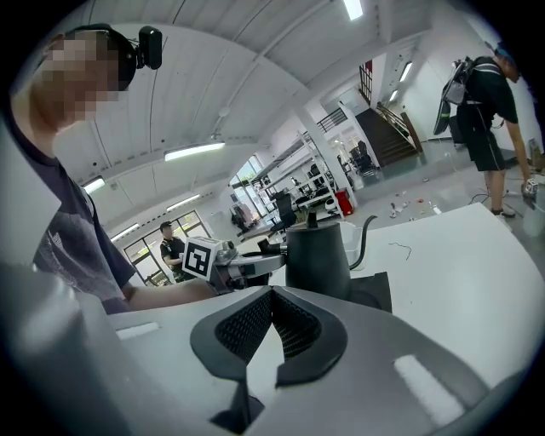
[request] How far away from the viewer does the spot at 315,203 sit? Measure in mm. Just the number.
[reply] 3496
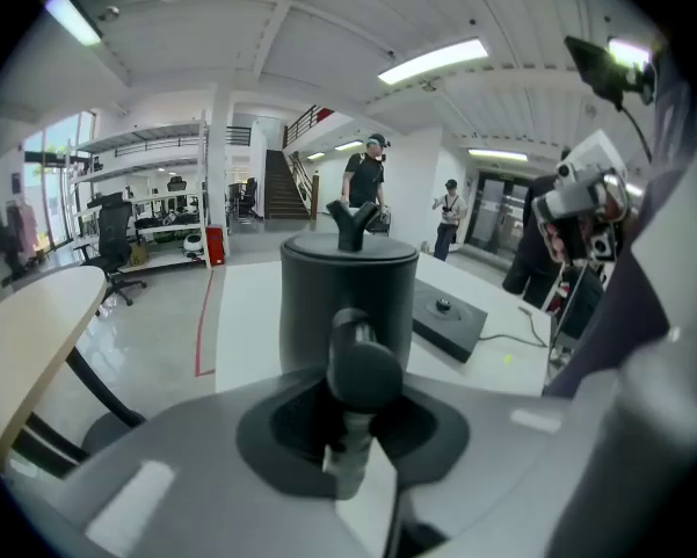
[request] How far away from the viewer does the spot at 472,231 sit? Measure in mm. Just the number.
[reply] 4802
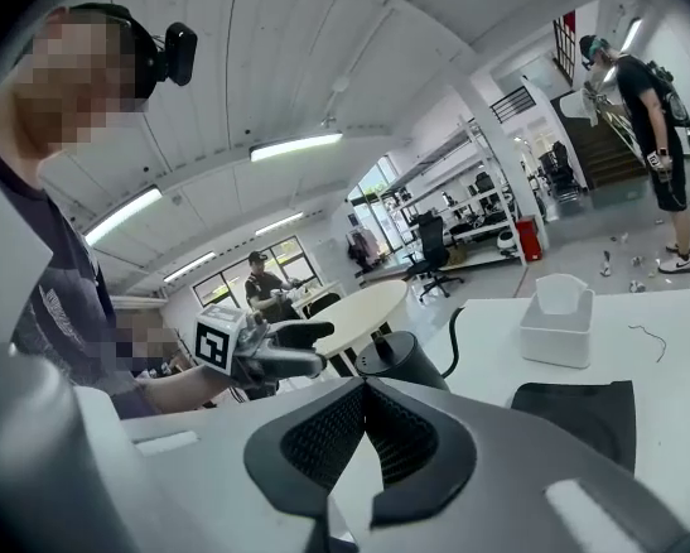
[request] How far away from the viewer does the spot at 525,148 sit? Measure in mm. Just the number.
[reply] 4176
